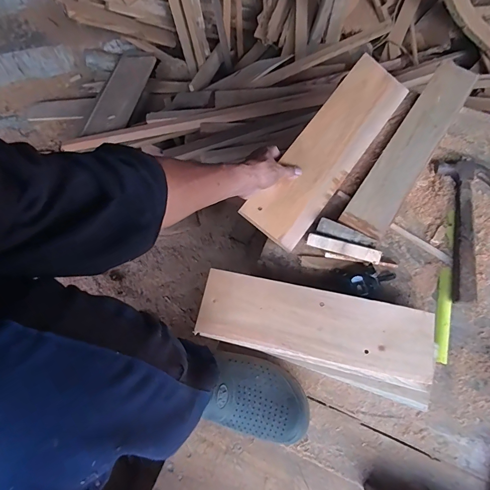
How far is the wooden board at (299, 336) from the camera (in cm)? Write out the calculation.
Endpoints: (201, 301), (433, 353)
Physical size ≈ 35.9 cm
Apparent size = √((433 - 201)² + (353 - 301)²) = 238 px
Focal length ≈ 340 px
Depth = focal length × physical size / apparent size = 340 × 35.9 / 238 = 51.3 cm
